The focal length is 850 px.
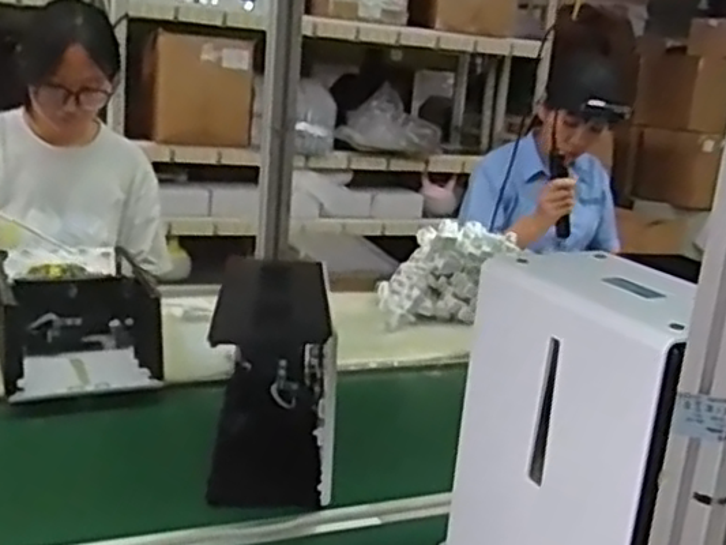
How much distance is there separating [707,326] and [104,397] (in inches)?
36.20

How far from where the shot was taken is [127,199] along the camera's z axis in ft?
5.926

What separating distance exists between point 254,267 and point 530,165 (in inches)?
44.41

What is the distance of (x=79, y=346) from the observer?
1391 mm

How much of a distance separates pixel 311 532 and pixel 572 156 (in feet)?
4.724

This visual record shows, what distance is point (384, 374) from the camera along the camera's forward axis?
1372 millimetres

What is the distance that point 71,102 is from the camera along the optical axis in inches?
62.70

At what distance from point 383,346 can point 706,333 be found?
3.303 ft

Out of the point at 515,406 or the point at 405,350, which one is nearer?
the point at 515,406

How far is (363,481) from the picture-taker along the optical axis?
1.088 m

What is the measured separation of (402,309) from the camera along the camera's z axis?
1.621m

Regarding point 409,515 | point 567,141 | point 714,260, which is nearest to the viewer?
point 714,260

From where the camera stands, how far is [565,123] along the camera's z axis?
1987 millimetres

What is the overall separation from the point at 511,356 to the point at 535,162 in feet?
4.899

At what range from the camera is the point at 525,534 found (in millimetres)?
662

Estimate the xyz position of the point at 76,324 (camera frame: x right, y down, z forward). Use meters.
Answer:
(-0.440, 0.081, 1.324)

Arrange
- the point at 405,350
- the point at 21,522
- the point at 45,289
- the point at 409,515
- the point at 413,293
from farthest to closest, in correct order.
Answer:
1. the point at 413,293
2. the point at 405,350
3. the point at 45,289
4. the point at 21,522
5. the point at 409,515

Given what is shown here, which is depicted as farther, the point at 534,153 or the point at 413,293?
the point at 534,153

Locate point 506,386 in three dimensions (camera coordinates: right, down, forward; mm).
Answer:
(113, 90, 668)

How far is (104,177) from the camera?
177.3cm

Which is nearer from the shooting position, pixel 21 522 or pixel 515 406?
pixel 515 406

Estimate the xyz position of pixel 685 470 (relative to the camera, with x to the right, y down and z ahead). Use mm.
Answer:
(184, 113, 478)

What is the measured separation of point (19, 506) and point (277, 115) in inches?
24.79
